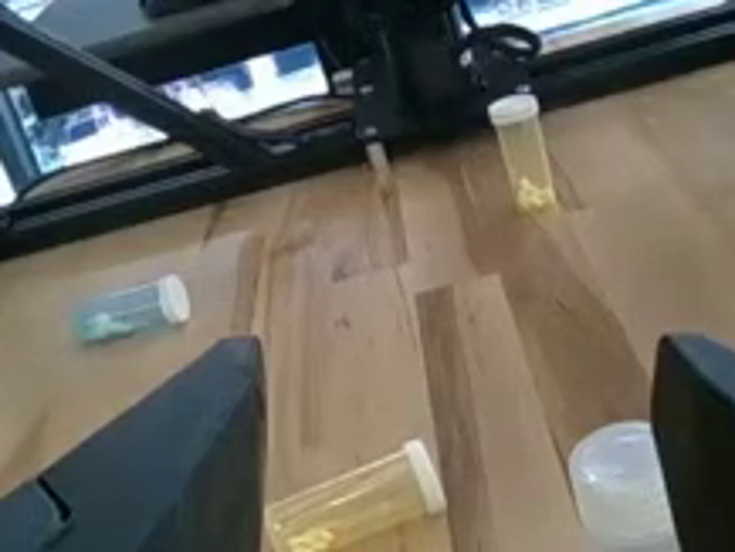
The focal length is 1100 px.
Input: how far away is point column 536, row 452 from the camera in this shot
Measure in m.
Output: About 0.413 m
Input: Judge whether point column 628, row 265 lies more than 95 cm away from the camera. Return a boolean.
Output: False
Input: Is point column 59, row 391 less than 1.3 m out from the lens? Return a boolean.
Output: True
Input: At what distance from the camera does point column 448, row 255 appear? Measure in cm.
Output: About 58.3 cm
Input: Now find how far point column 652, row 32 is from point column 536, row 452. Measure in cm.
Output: About 44.4 cm
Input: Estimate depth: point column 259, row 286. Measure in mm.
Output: About 614 mm
